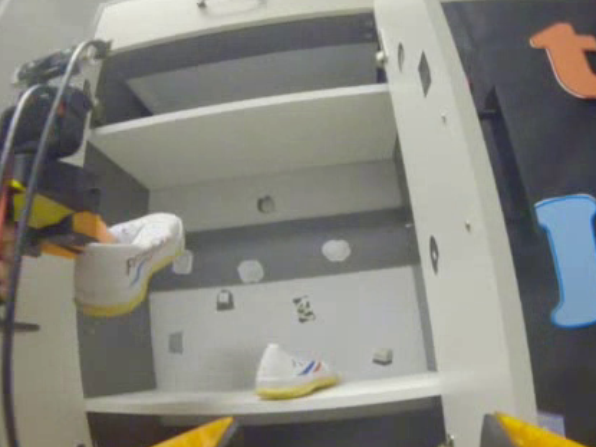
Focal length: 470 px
need distance the point at (368, 99) to the point at (501, 367)
Answer in cm.

~51.4 centimeters

Length of the straight line joining the point at (368, 306) and the point at (260, 263)? Answer in cm.

Looks like 21.9 centimeters.

How far would I have to move to get from the point at (141, 183) to the point at (279, 122) in a straight line? Answer in cm.

Close to 34.9 centimeters.

Along the viewing direction, how far away is the point at (210, 378)? Answer in cm.

I'd estimate 80.5 centimeters.

